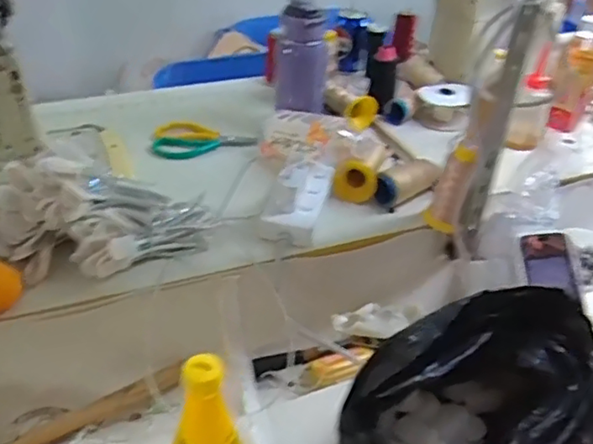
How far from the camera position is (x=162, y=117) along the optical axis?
3.442ft

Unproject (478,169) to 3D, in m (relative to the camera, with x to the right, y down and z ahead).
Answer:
(0.234, -0.068, 0.779)

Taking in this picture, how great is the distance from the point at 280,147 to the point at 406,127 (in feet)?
0.790

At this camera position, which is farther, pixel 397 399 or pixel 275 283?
pixel 275 283

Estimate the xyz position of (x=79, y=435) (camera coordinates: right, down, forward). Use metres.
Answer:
(-0.236, 0.232, 0.651)

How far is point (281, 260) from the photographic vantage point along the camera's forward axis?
756 millimetres

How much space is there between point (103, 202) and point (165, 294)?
133 mm

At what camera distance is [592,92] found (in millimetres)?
1142

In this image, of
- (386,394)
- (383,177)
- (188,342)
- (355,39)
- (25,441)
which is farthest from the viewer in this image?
(355,39)

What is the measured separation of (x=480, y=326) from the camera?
59.0 cm

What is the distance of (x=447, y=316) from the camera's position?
1.857 feet

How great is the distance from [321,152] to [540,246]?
32.3cm

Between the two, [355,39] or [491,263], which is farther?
[355,39]

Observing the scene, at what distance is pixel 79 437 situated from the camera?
0.648 meters

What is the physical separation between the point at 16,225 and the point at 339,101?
0.585m

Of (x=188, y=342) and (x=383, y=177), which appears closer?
(x=188, y=342)

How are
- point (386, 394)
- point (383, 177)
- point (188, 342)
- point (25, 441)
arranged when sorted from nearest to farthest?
point (386, 394) → point (25, 441) → point (188, 342) → point (383, 177)

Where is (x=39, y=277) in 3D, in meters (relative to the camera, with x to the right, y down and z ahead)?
(-0.293, 0.063, 0.683)

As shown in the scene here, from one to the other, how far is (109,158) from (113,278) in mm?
288

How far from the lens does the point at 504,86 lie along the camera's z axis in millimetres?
720

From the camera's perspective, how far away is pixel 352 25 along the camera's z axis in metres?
1.159

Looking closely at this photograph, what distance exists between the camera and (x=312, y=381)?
74.7cm

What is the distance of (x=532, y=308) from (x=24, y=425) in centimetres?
55.7
